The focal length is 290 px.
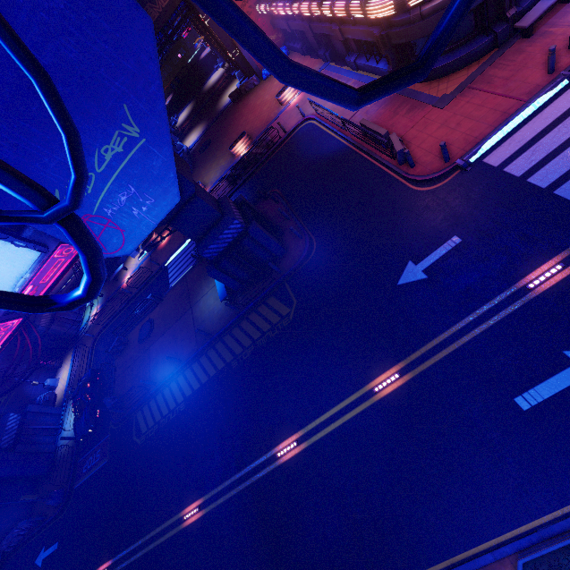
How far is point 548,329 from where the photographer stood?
8634mm

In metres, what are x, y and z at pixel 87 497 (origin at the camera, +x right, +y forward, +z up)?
(-13.31, 19.26, -14.27)

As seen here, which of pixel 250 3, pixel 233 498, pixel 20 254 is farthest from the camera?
pixel 250 3

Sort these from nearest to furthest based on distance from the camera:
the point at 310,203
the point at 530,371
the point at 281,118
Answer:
1. the point at 530,371
2. the point at 310,203
3. the point at 281,118

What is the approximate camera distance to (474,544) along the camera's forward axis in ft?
25.3

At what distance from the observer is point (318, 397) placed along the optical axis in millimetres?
12209

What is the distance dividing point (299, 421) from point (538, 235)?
11315mm

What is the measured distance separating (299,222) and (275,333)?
22.9 ft

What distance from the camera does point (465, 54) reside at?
14223 mm

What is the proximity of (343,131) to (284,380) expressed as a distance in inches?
629

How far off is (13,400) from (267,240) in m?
31.1

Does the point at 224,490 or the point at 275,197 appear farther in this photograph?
the point at 275,197

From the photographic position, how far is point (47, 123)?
7.96 meters

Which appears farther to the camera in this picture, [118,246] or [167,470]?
[167,470]

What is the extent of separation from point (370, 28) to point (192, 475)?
2606cm

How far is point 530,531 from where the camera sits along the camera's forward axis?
7.23 meters

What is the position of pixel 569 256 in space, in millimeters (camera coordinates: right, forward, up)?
(9021, 9066, 908)

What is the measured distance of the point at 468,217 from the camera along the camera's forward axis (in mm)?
11540

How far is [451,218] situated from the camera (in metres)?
12.0

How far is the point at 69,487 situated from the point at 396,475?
78.5ft

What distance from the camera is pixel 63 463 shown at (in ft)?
71.0

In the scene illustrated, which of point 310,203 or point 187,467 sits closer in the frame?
point 187,467

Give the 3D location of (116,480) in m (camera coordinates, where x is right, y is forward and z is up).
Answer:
(-10.62, 18.08, -12.37)
